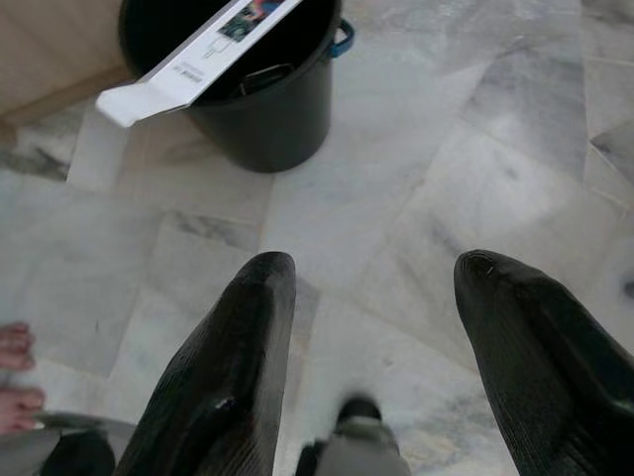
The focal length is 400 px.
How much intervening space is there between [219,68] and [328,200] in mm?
329

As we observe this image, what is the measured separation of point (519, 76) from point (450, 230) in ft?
1.20

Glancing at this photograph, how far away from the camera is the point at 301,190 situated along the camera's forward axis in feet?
2.53

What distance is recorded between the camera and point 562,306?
6.5 centimetres

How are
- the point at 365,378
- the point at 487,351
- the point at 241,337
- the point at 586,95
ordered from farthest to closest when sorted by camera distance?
the point at 586,95
the point at 365,378
the point at 487,351
the point at 241,337

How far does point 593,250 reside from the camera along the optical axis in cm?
71.3

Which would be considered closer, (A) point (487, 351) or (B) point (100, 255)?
(A) point (487, 351)

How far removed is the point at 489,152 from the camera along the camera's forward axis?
0.77 m

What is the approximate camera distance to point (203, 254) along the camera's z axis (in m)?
0.76

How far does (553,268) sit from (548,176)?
17.6 centimetres

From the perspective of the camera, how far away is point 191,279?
752 mm

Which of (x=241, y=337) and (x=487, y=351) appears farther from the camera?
(x=487, y=351)

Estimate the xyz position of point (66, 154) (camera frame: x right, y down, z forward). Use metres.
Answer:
(-0.534, -0.167, 0.873)

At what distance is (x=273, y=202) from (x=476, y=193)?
0.38 metres

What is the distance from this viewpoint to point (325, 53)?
521mm

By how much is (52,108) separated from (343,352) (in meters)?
0.80

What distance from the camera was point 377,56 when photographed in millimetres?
841

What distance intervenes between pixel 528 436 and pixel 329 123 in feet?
2.47

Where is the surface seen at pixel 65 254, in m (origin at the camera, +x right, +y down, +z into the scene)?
(-0.501, 0.047, 0.815)

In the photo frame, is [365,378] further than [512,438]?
Yes

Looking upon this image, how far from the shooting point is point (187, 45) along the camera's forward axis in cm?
51.1

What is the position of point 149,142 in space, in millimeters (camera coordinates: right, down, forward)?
(-349, -189, 856)

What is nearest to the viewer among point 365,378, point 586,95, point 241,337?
point 241,337
